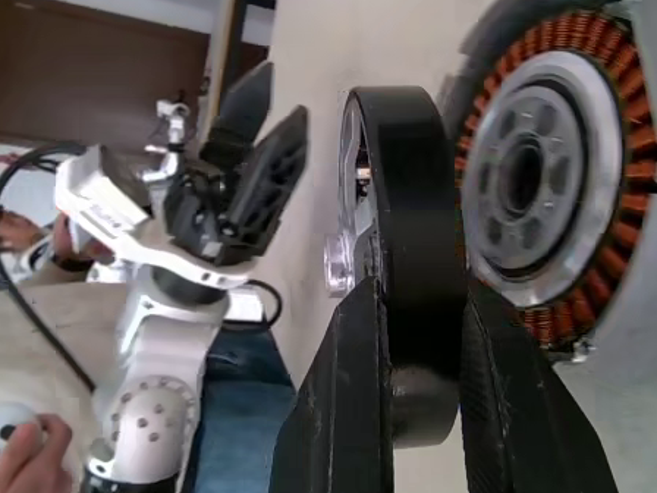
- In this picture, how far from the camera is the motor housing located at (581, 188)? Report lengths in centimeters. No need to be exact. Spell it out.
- eleven centimetres
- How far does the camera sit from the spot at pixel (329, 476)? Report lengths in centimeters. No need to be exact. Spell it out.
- six centimetres
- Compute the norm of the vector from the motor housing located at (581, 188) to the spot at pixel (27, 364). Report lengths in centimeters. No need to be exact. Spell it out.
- seventy-four centimetres
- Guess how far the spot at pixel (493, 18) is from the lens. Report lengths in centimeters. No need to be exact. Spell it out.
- sixteen centimetres
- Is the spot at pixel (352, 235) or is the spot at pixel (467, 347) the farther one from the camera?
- the spot at pixel (352, 235)
